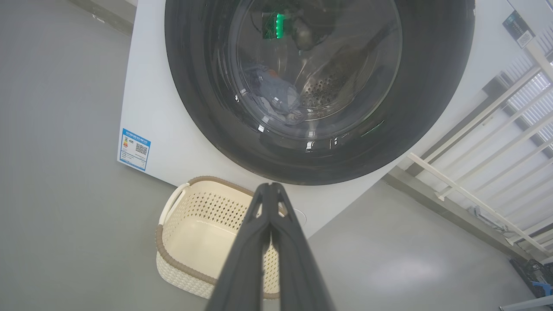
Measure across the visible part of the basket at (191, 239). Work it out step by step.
True size ≈ 24.5 cm
Endpoints: (173, 284), (218, 178)
Size in pixels = √((218 - 173)² + (284 - 178)²) = 115 px
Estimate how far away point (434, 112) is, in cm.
36.1
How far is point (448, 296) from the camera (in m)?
0.966
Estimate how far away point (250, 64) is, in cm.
39.7
